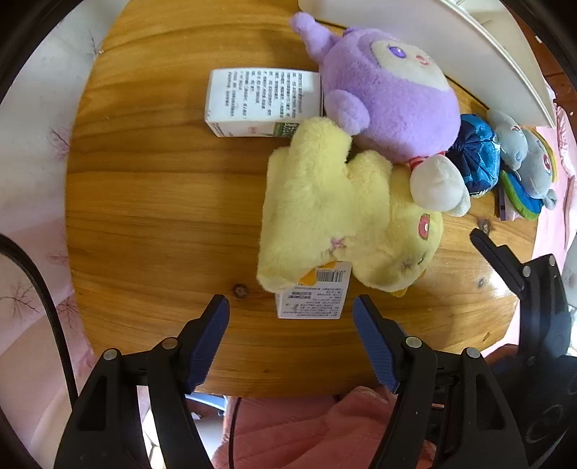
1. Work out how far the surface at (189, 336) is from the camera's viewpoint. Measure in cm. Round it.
approx. 8cm
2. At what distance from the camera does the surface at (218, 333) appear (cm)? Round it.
approx. 9cm
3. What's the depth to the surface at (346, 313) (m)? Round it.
approx. 0.16m
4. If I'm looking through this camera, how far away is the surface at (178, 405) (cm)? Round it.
approx. 4cm
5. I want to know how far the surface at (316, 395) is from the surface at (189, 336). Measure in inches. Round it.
approx. 7in
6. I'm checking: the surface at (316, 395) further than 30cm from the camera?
no
